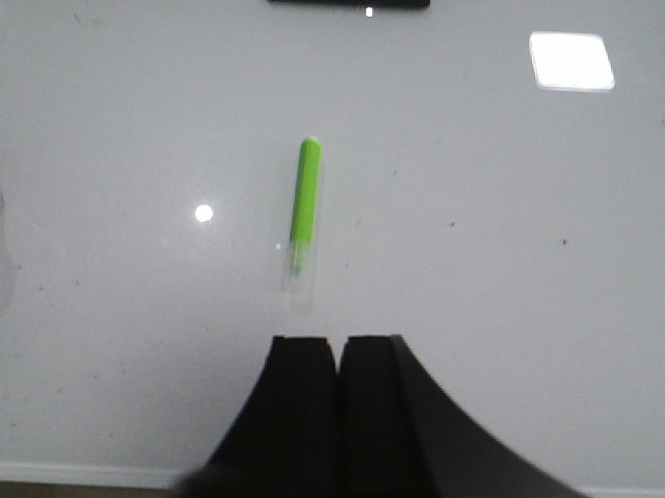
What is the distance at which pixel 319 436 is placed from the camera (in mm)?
84

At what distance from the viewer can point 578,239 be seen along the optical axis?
1.232 ft

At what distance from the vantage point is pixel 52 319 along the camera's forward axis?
341mm

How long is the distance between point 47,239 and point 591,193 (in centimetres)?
40.4

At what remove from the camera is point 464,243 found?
372 mm

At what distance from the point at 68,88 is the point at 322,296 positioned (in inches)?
11.22

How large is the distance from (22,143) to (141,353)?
20.6 cm

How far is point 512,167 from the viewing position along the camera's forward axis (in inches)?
15.89

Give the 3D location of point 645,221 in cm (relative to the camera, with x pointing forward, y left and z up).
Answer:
(38.3, -23.5, 1.2)

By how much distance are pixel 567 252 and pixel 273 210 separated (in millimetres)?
216

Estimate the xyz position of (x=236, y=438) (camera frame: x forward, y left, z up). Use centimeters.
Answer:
(8.5, 1.5, -3.3)

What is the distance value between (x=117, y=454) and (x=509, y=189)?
0.323 m

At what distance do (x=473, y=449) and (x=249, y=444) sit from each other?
35 mm

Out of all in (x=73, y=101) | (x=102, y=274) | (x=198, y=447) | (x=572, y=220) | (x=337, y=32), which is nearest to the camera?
(x=198, y=447)

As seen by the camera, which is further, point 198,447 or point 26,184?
point 26,184

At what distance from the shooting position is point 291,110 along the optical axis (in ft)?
1.404

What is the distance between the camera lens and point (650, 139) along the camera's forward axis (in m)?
0.417

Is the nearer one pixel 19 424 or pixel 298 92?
pixel 19 424

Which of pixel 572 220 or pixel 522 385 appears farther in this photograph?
pixel 572 220

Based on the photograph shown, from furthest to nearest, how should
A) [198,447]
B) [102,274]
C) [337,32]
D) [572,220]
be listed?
[337,32], [572,220], [102,274], [198,447]

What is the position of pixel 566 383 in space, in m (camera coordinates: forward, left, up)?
(0.327, -0.151, -0.093)

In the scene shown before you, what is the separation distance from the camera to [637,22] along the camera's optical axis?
0.484 m

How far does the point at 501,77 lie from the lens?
44.8cm
